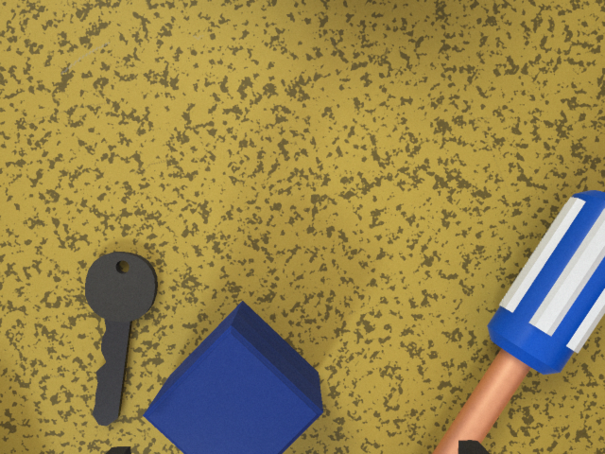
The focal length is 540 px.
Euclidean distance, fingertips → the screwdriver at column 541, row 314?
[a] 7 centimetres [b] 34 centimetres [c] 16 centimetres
a
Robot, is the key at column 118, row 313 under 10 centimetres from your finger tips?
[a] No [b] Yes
b
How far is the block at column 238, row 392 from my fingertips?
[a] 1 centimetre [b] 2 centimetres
b
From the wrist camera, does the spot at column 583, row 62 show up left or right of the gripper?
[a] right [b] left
a
